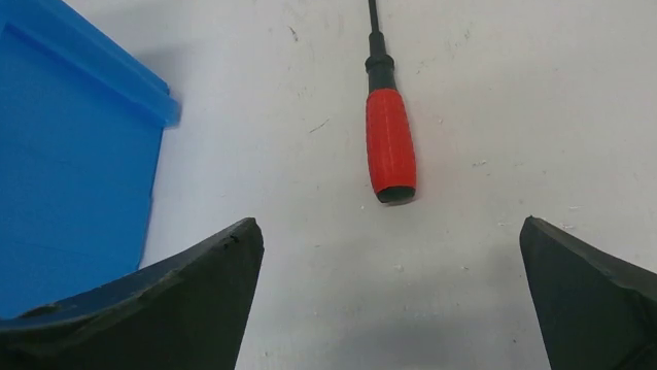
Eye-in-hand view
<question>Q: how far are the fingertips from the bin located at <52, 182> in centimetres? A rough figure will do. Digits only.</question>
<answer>15</answer>
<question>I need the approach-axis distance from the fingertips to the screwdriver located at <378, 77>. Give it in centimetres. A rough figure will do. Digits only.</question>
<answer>11</answer>
